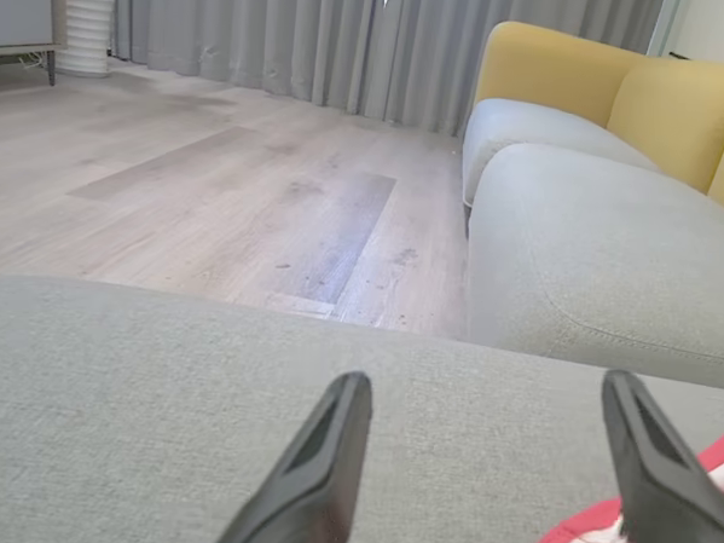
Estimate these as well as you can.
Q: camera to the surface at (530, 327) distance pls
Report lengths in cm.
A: 60.8 centimeters
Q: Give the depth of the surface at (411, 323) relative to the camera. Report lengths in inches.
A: 48.9 inches
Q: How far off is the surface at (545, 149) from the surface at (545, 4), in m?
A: 2.242 meters
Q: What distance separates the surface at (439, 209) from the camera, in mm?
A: 2065 millimeters
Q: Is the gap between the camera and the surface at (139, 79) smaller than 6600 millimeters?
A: yes
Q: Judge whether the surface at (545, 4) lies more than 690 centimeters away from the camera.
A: no
